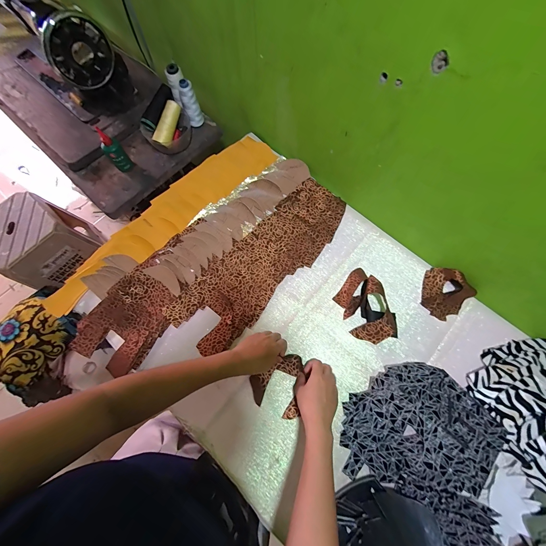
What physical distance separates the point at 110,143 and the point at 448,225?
75.8 centimetres

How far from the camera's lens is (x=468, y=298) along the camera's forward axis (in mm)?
561

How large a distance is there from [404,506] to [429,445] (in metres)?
0.107

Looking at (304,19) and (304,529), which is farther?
(304,19)

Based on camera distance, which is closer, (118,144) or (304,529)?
(304,529)

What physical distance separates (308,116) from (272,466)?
2.292 ft

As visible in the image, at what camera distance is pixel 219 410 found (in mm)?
508

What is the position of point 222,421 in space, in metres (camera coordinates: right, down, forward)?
(-0.099, 0.288, 0.501)

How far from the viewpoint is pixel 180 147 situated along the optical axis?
70.0cm

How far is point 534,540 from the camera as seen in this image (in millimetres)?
420

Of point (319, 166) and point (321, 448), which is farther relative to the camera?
point (319, 166)

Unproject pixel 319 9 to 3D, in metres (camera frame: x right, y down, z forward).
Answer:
(0.067, -0.382, 0.374)

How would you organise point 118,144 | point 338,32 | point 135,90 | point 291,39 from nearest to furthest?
point 338,32 → point 291,39 → point 118,144 → point 135,90

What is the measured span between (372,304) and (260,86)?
0.550 meters

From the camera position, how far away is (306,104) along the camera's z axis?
1.734 feet

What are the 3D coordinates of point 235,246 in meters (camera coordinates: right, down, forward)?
(-0.088, -0.063, 0.604)

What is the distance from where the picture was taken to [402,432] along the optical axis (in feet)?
1.583

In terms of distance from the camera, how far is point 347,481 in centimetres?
47.2

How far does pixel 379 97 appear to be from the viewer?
0.404m

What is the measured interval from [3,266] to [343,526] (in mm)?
1360

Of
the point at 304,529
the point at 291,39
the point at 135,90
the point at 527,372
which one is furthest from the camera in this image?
the point at 135,90

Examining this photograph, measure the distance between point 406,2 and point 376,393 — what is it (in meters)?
0.590

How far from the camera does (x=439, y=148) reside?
1.295ft
